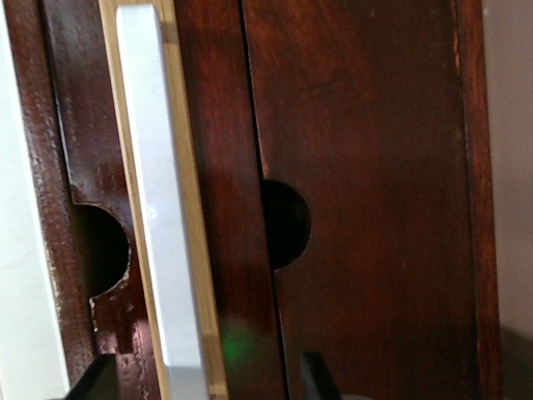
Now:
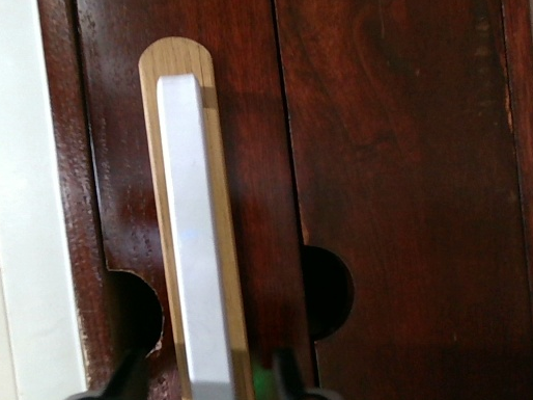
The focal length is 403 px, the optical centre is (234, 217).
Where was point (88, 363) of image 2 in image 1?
[57, 293]
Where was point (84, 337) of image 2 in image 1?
[52, 268]
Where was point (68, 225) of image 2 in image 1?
[33, 160]
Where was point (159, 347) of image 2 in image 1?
[126, 277]
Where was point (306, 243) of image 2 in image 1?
[266, 177]
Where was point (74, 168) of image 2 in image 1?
[36, 103]
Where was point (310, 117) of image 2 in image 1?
[269, 55]
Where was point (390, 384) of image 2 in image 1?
[343, 310]
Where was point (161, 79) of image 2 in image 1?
[120, 9]
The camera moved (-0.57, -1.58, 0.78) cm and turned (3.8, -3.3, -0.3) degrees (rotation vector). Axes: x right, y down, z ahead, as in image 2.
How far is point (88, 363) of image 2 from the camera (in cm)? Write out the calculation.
Same point in image 1: (57, 293)
Lens distortion: small
Corrected for the turn = (57, 293) rotated by (-3.8, 3.3, 0.3) degrees = (81, 318)
Shift in y = 318 - 363 = -45 px
Pixels from centre = 318 - 217 = 101 px
Depth = (focal length * move down - pixels from centre * move ahead) / shift = (403 * (-1.58) - 101 * 0.78) / (-45) = (-636.74 - 78.78) / (-45) = -715.52 / (-45) = 15.9 cm
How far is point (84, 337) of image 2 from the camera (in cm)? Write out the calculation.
Same point in image 1: (52, 268)
Lens distortion: small
Corrected for the turn = (52, 268) rotated by (-3.8, 3.3, 0.3) degrees = (77, 293)
Shift in y = 293 - 337 = -44 px
Pixels from centre = 293 - 217 = 76 px
Depth = (focal length * move down - pixels from centre * move ahead) / shift = (403 * (-1.58) - 76 * 0.78) / (-44) = (-636.74 - 59.28) / (-44) = -696.02 / (-44) = 15.8 cm
